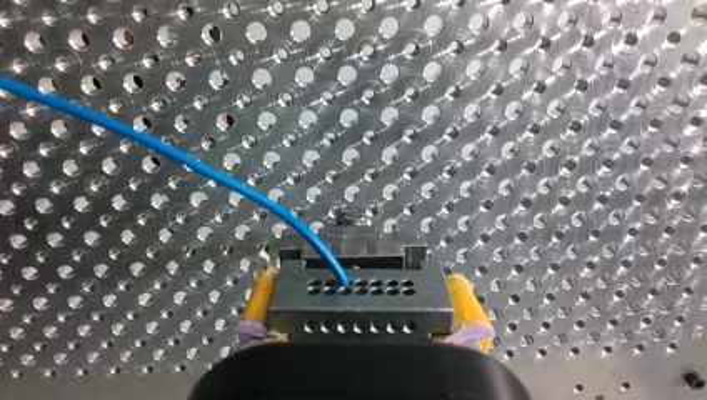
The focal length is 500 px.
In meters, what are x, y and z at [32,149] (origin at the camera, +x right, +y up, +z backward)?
(-0.159, 0.032, -0.249)

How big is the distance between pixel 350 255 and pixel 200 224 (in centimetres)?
15.8

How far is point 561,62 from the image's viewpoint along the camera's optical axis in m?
0.236

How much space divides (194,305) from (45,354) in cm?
9.9

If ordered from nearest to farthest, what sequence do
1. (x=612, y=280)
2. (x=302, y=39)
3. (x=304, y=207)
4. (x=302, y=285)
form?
(x=302, y=285)
(x=302, y=39)
(x=304, y=207)
(x=612, y=280)

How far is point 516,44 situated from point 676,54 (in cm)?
7.6

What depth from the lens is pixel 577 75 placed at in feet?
0.781

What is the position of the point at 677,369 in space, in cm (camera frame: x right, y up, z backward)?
(20.2, -9.7, -31.5)

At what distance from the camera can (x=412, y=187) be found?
0.855 ft

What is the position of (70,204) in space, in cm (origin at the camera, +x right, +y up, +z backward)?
(-14.8, 0.5, -26.1)

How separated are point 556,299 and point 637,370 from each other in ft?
0.265

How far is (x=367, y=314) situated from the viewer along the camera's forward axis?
0.376ft

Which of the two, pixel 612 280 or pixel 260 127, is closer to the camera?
pixel 260 127

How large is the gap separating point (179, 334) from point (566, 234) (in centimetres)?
22.7

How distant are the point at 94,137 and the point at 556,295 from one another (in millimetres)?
261

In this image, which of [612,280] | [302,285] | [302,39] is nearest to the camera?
[302,285]

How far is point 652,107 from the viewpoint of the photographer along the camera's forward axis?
0.245m

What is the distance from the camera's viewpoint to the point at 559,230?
273 mm

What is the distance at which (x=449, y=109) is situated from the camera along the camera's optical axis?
0.244 meters

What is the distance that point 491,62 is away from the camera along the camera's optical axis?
23.5 cm

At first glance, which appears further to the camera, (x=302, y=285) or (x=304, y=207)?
(x=304, y=207)

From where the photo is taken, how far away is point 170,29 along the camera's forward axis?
0.744 feet

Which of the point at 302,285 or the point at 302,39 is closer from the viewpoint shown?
the point at 302,285
